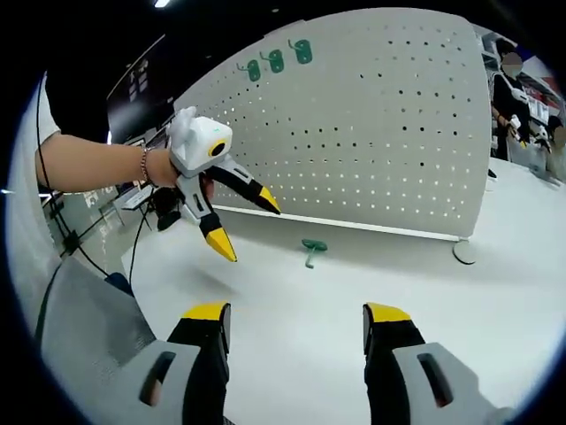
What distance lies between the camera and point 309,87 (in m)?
0.237

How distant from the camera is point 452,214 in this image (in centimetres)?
22.1

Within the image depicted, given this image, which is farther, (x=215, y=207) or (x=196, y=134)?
(x=215, y=207)

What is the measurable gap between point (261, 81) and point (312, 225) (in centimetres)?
29.5

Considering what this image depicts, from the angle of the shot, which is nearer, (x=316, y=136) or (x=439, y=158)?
(x=439, y=158)

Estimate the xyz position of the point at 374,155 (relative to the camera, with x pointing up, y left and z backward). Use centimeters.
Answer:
(9.3, -12.1, -25.0)

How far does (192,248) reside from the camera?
389mm

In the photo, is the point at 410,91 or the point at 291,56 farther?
the point at 291,56

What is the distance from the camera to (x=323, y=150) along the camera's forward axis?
0.288 m

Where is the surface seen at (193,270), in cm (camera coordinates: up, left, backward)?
(-10.4, 19.6, -31.8)

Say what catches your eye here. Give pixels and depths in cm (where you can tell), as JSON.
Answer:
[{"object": "round disc", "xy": [463, 252]}, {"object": "pegboard", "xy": [380, 133], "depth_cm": 22.6}]

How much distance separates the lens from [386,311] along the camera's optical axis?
0.088 m

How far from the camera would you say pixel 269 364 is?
0.512 ft

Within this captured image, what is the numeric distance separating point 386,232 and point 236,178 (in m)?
0.271

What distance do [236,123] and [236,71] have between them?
0.378 feet

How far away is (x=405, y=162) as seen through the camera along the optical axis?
229mm

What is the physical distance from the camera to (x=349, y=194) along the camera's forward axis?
0.307m

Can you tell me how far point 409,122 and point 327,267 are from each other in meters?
0.242
